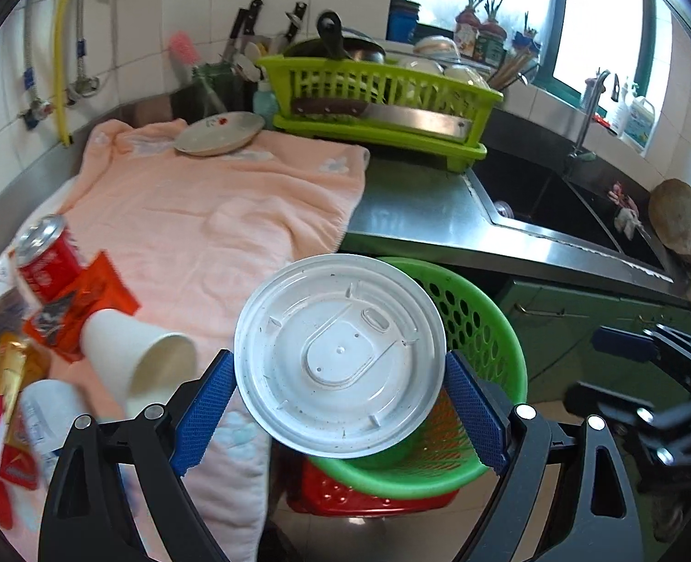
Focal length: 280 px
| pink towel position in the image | column 200, row 218 |
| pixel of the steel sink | column 549, row 195 |
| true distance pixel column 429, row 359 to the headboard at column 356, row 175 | not in frame |
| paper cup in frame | yes |
